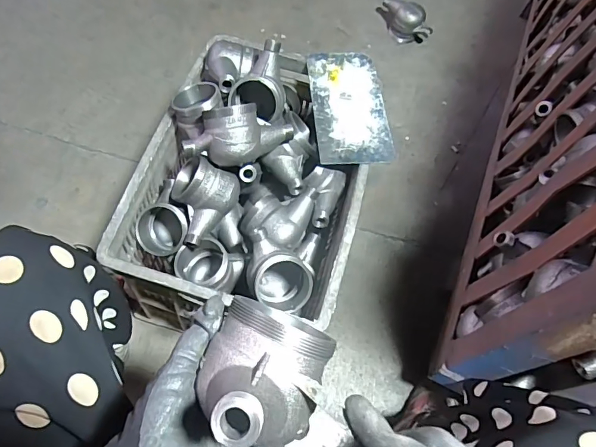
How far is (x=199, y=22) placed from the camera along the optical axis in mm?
1390

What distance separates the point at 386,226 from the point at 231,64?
519 mm

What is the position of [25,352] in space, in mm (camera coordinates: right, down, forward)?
(-227, 108, 346)

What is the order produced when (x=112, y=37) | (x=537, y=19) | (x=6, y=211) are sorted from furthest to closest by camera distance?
(x=112, y=37), (x=537, y=19), (x=6, y=211)

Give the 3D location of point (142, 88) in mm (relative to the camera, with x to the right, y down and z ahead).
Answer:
(-454, -393, 1236)

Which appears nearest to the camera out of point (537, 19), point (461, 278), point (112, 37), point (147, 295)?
point (147, 295)

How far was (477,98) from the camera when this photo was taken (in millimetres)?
1334

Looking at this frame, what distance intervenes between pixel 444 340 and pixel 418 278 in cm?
22.1

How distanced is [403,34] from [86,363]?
1.38 metres

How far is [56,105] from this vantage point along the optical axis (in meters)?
1.23

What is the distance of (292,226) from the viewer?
28.45 inches

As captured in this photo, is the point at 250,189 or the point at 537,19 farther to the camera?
the point at 537,19

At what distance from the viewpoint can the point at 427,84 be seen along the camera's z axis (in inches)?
52.69

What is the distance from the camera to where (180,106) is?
734 mm

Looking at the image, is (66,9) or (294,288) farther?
(66,9)

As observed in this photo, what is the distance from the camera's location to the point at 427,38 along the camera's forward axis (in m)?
1.44

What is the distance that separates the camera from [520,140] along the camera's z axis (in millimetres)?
942

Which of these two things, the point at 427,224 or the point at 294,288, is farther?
the point at 427,224

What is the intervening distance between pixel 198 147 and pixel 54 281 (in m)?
0.32

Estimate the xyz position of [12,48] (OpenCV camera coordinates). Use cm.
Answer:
(-94.2, -57.8, 136.2)

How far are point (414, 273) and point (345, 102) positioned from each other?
0.41 metres

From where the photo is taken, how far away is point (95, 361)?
0.39 metres

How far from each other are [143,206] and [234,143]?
0.20 m
